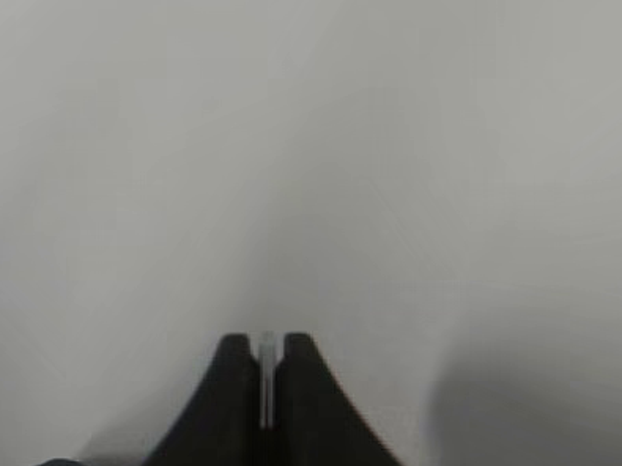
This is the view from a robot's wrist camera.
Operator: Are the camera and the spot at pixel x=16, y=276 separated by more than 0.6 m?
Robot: No
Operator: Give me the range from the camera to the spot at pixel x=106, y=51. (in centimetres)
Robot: 26.5 cm
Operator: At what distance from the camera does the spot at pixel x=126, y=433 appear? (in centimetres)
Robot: 22.6 cm
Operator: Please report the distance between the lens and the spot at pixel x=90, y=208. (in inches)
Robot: 9.9 in
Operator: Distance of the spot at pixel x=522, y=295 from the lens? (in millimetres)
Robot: 194 mm
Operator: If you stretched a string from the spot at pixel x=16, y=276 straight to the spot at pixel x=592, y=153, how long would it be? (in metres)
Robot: 0.182 m
